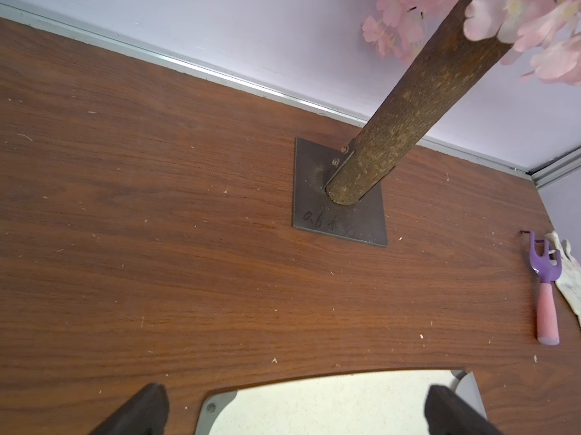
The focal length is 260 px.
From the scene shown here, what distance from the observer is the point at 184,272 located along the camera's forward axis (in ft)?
0.873

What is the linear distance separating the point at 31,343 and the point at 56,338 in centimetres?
1.5

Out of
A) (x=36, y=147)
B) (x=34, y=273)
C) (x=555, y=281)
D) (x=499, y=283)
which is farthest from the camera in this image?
(x=555, y=281)

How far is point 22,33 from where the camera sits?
33.0 cm

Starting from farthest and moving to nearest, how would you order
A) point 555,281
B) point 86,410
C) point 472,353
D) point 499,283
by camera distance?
1. point 555,281
2. point 499,283
3. point 472,353
4. point 86,410

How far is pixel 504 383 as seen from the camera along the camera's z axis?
33.6 centimetres

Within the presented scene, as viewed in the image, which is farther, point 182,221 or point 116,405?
point 182,221

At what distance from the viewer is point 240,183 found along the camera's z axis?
335 mm

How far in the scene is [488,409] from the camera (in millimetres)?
311

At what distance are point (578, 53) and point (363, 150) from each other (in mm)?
174

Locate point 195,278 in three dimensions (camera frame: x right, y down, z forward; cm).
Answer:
(-9.7, 5.9, 26.7)

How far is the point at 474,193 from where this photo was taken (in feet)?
1.633

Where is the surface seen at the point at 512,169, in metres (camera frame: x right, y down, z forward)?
(0.538, -0.108, 0.639)

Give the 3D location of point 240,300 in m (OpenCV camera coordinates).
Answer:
(-0.052, 0.082, 0.272)

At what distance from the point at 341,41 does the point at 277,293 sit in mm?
343

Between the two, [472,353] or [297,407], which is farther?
[472,353]

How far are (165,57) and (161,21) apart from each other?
39 mm

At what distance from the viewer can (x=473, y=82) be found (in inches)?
8.30

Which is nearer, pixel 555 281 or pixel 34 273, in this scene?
pixel 34 273

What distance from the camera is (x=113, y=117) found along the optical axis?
1.045 feet

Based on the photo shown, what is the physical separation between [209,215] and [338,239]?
16.5 centimetres

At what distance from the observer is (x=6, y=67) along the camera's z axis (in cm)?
30.5

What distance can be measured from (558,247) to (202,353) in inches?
25.96
